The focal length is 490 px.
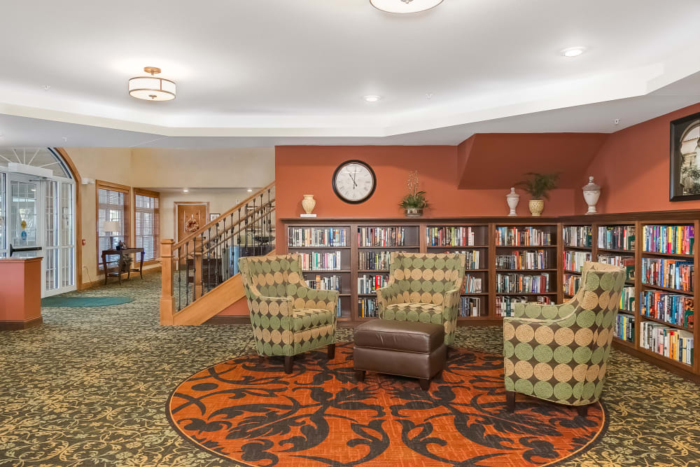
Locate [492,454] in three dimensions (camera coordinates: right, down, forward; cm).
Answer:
(88, 137, 303)

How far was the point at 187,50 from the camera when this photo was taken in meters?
4.25

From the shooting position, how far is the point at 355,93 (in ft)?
18.4

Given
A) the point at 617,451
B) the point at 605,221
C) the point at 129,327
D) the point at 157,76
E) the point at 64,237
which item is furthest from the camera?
the point at 64,237

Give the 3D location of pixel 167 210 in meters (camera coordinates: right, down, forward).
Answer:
(-5.83, -0.74, 15.68)

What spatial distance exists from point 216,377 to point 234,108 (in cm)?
339

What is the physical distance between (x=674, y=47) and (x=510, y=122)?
191cm

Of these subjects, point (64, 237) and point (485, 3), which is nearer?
point (485, 3)

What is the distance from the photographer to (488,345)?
19.1 feet

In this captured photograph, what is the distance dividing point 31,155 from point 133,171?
3.88m

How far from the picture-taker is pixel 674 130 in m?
5.14

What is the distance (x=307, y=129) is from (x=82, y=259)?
7.47m

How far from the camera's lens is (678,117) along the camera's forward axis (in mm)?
5109

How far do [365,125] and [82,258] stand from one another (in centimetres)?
807

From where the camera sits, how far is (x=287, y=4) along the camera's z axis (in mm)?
3379

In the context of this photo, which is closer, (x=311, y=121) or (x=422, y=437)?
(x=422, y=437)

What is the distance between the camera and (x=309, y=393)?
13.6 ft

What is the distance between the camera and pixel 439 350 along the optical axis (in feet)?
14.5

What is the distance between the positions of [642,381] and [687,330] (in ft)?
2.27

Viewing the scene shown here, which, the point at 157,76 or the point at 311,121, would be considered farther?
the point at 311,121

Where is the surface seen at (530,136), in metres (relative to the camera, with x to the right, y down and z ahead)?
(2.40, -1.29, 6.51)

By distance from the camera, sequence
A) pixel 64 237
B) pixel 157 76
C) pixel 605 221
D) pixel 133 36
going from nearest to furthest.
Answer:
pixel 133 36 < pixel 157 76 < pixel 605 221 < pixel 64 237

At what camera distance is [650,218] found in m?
5.01
